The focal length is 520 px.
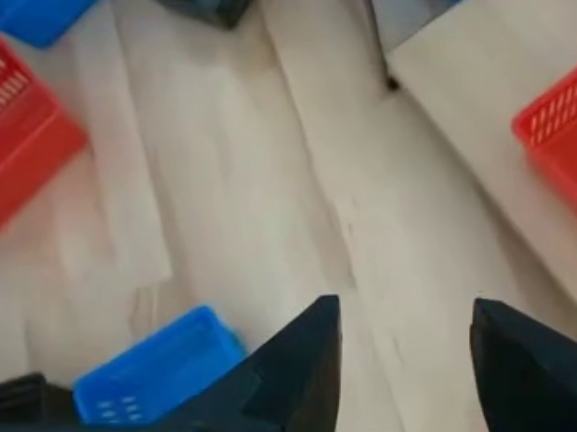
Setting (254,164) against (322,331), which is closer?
(322,331)

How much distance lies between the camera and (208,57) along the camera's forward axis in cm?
49.5

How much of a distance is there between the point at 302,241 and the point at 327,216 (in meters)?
0.028

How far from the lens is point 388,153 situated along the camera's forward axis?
42.1cm

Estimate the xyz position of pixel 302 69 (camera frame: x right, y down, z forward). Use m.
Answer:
(0.014, -0.128, 0.464)

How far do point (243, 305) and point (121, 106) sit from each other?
223 millimetres

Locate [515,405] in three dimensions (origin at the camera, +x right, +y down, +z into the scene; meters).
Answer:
(0.036, 0.030, 0.079)

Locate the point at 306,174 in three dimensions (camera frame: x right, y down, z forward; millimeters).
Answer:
(16, -34, 437)

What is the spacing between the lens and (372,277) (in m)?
0.399

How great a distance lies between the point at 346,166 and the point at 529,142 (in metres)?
0.154

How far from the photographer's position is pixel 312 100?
0.453 metres

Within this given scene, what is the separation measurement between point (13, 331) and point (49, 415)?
0.321 ft

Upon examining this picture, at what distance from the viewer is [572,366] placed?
6.8 centimetres

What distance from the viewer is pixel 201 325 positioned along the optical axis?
37.9cm

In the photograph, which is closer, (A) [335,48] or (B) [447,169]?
(B) [447,169]

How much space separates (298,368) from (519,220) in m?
0.316

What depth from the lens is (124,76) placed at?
51.5 cm

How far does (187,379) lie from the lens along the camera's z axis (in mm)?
418

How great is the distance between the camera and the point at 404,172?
41.3 cm

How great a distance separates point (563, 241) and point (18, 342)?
0.442m

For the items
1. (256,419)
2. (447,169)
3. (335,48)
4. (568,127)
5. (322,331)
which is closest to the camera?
(256,419)

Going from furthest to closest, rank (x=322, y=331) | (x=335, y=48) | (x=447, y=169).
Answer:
(x=335, y=48)
(x=447, y=169)
(x=322, y=331)

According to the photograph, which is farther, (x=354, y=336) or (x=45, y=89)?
(x=45, y=89)
